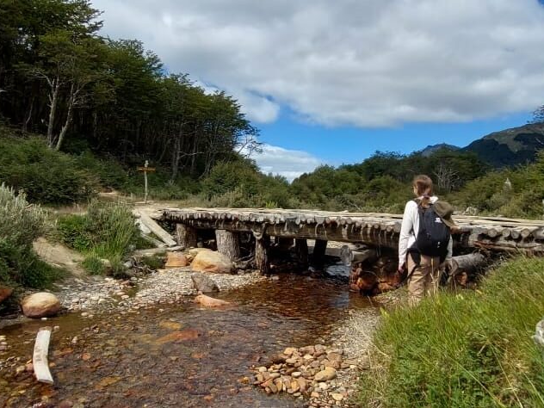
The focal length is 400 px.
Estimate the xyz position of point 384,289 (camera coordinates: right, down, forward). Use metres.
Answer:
(2.29, 1.75, 8.20)

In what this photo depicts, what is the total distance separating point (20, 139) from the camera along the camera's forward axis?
19241 mm

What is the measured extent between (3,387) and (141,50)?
31.7 metres

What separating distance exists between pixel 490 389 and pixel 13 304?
20.8ft

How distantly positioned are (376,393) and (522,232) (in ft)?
12.9

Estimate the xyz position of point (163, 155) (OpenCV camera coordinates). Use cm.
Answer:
(-957, -430, 3489)

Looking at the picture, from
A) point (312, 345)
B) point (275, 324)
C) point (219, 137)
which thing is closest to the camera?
point (312, 345)

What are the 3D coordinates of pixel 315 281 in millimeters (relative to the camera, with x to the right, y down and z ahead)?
(1041, 1855, 9610)

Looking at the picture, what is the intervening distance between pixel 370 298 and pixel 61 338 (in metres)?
5.46

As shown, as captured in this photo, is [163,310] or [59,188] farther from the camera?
[59,188]

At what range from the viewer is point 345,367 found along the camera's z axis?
4345mm

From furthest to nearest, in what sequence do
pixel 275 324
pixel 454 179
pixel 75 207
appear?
1. pixel 454 179
2. pixel 75 207
3. pixel 275 324

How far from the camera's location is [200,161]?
37.3 meters

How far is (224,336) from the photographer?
17.8ft

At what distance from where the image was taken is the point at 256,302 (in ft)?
24.2

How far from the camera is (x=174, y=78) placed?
33.2 meters

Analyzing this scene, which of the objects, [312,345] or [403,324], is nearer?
[403,324]

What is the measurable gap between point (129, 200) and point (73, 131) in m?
12.8

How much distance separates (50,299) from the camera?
602 cm

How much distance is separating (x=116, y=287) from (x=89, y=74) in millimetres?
18741

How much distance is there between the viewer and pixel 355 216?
9.19 meters

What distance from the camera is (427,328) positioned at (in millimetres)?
3254
